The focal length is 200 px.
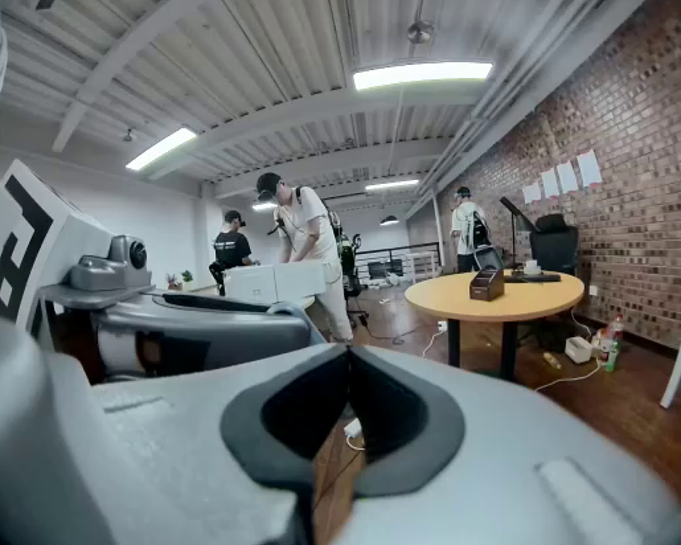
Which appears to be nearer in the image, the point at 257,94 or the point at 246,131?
the point at 257,94

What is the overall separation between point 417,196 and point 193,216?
5560mm

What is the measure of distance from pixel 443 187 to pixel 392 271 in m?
2.60

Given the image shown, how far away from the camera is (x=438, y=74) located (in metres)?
1.04

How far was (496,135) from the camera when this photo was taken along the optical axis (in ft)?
6.62

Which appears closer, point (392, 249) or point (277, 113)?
point (277, 113)

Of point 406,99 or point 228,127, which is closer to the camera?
point 406,99

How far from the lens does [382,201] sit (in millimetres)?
5035

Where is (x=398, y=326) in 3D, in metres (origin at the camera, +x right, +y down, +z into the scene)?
(0.759, 0.718, 2.557)

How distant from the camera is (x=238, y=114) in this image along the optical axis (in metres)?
2.00

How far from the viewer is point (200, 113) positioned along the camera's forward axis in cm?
177.0

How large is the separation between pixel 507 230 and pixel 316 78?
332.2 cm

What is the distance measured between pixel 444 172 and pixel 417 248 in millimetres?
2081

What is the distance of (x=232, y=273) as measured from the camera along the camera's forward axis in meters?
1.13

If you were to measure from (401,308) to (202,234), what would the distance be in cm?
428.7

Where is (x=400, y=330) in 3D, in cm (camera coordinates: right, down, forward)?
(73.5, 73.1, 241.8)

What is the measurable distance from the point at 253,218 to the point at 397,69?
4.94m

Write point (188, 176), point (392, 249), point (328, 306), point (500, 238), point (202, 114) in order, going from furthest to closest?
1. point (392, 249)
2. point (188, 176)
3. point (500, 238)
4. point (202, 114)
5. point (328, 306)

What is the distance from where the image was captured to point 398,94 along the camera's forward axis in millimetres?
1671

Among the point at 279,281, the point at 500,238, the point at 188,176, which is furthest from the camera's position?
the point at 188,176

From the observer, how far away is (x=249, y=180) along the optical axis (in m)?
3.76

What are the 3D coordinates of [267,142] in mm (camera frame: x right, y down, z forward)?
(-1240, -2125, 2786)

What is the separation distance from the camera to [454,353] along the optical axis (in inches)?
47.68
